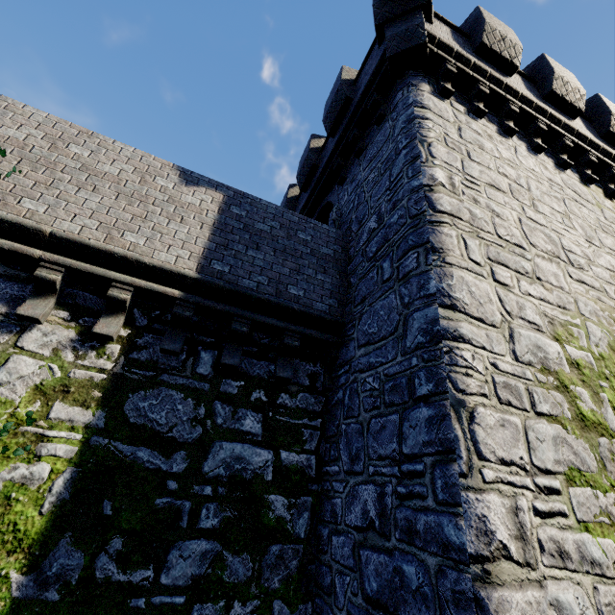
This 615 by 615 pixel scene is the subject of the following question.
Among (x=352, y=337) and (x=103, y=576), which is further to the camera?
(x=352, y=337)

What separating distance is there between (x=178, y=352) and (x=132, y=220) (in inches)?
99.0

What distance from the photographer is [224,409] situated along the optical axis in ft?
16.9

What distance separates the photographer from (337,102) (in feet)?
31.7

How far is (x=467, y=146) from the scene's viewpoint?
20.9 ft

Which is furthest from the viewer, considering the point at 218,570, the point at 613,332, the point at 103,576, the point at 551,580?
the point at 613,332

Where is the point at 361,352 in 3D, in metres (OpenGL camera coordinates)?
(0.93, -0.76, -5.25)

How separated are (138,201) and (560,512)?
7.43m

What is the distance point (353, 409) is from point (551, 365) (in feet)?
9.22

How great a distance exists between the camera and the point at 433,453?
323 cm

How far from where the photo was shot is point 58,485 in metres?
3.96

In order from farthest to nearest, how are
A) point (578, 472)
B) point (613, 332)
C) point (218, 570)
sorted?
point (613, 332), point (218, 570), point (578, 472)

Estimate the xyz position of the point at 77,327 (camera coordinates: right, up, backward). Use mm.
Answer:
(-3622, -310, -4840)

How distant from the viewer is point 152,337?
5.20m

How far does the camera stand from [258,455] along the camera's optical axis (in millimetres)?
5027

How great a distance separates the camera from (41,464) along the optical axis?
13.1 feet

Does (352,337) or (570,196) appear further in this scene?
(570,196)

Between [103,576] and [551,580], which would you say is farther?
[103,576]

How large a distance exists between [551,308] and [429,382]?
279 centimetres

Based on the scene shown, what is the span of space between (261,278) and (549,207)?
634cm

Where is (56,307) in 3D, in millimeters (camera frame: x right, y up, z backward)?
(-3965, 8, -4852)

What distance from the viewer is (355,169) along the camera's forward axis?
870 cm

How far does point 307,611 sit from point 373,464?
7.99 ft
